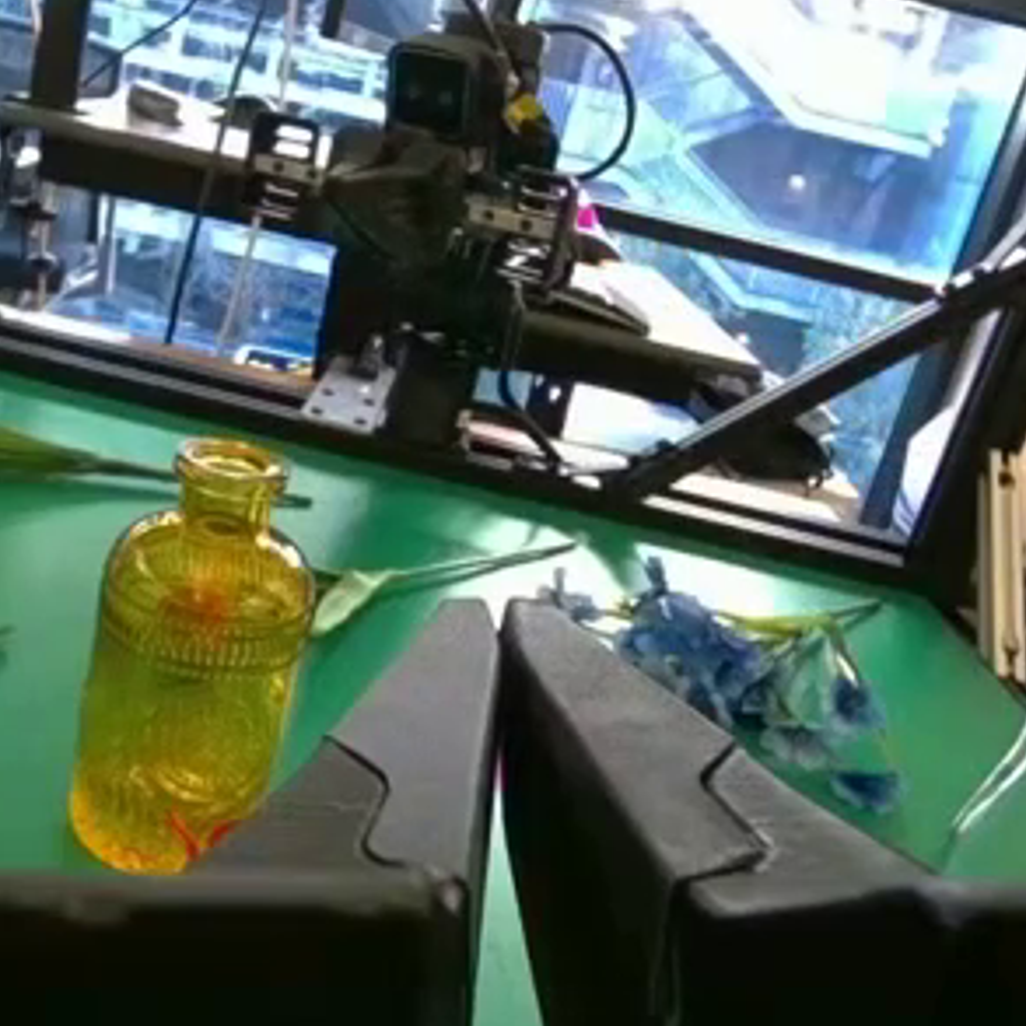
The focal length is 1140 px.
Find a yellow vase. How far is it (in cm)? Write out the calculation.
Position in the image: (208, 579)
Endpoints: (95, 641), (292, 675)
Span in pixels = √((292 - 95)² + (675 - 641)²) = 200 px
Real span ≈ 6.1 cm
Distance = focal length × real span / span in pixels = 1140 × 6.1 / 200 = 34.8 cm
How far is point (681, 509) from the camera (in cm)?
80.1
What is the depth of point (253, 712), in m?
0.347
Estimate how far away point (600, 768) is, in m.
0.071
